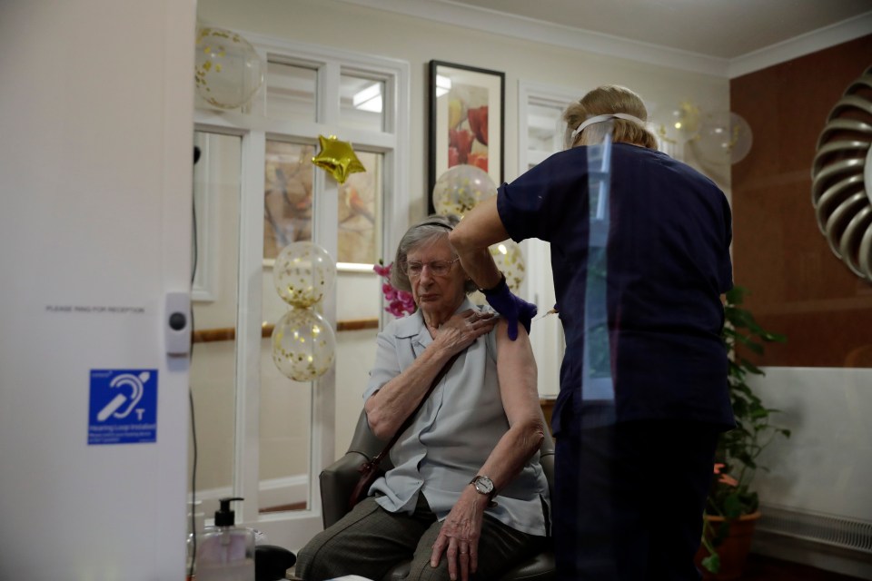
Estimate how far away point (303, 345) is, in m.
2.617
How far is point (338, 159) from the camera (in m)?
2.891
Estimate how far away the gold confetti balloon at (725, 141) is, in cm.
325.4
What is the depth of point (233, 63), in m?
2.541
